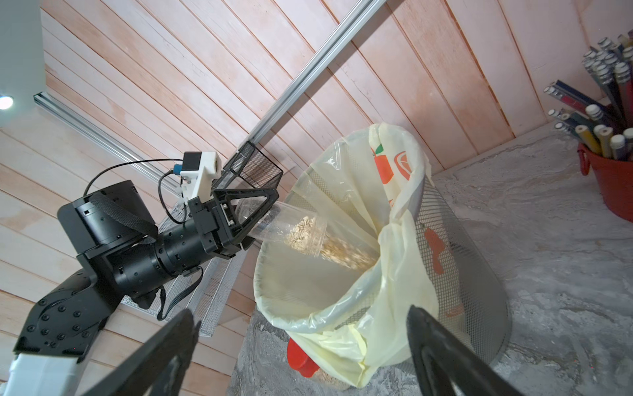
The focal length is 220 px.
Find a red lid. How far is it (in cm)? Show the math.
Position in the image: (300, 362)
Edges: (287, 349), (312, 374)
Apparent size = √((312 - 287)² + (374 - 349)²) = 35 px
Real size ≈ 5.9 cm
Depth = focal length × real size / apparent size = 220 × 5.9 / 35 = 37.1 cm
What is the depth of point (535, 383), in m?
0.261
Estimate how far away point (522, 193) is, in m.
0.377
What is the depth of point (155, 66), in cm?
57.3
